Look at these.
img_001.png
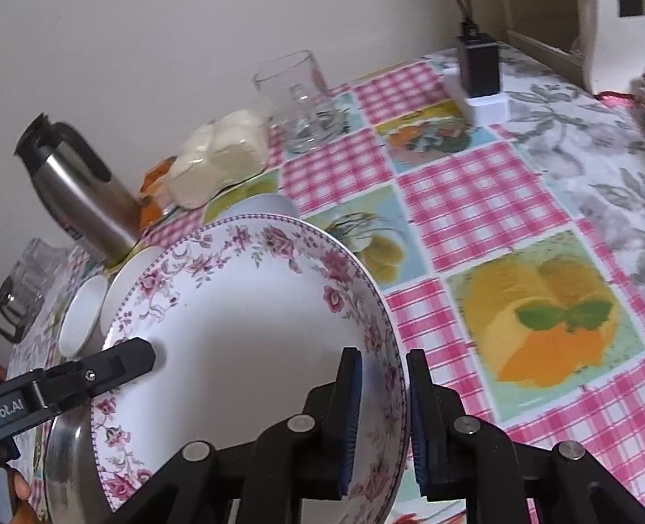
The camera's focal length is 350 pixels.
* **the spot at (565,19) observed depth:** 0.422 m
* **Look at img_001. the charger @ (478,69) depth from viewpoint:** 0.290 m
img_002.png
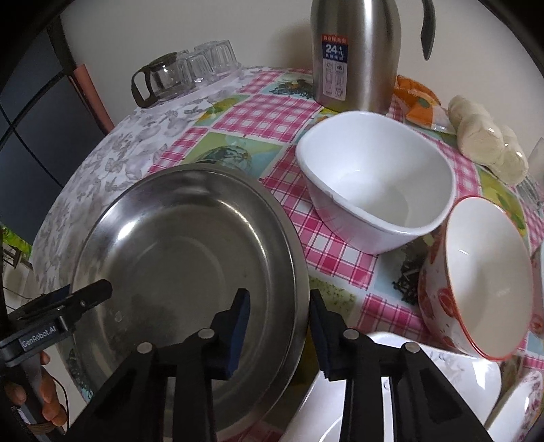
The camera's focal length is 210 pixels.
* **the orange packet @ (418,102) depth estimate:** 0.193 m
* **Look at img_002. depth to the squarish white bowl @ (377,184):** 0.178 m
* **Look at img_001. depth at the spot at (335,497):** 0.065 m
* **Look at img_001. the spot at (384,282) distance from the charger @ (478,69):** 0.244 m
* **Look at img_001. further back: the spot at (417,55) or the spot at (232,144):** the spot at (417,55)
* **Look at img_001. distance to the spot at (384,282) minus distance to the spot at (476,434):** 0.197 m
